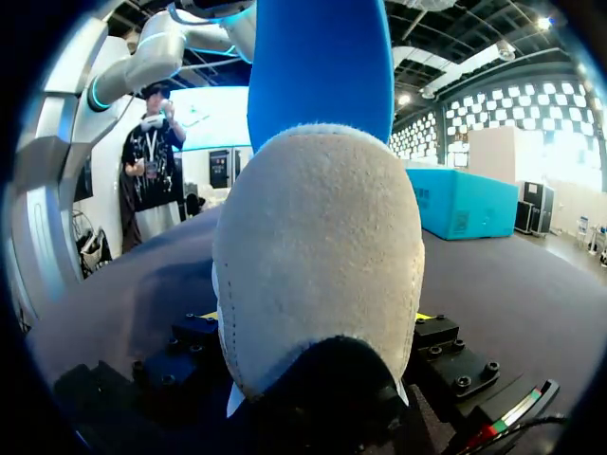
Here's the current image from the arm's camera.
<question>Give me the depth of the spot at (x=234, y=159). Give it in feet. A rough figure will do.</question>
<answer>13</answer>
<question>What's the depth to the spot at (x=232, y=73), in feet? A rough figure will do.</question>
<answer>11</answer>
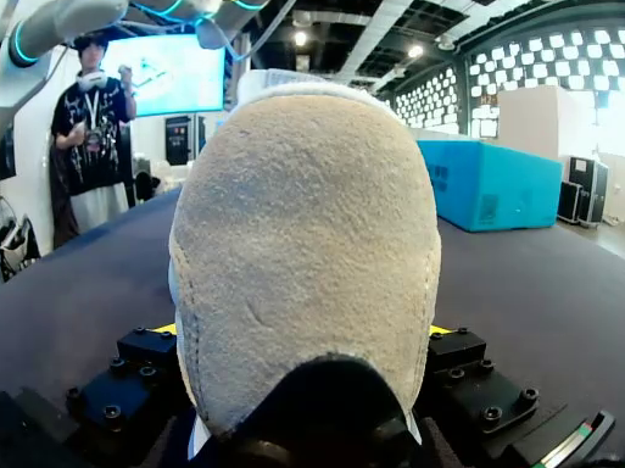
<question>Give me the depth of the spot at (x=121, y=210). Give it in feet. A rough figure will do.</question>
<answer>4</answer>
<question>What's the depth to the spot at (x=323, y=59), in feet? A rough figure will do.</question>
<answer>20</answer>
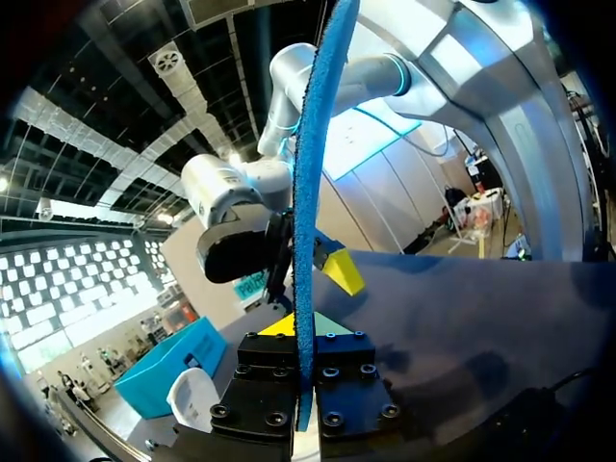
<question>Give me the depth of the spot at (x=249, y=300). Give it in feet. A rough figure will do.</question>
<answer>6</answer>
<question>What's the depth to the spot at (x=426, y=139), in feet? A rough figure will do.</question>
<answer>7</answer>
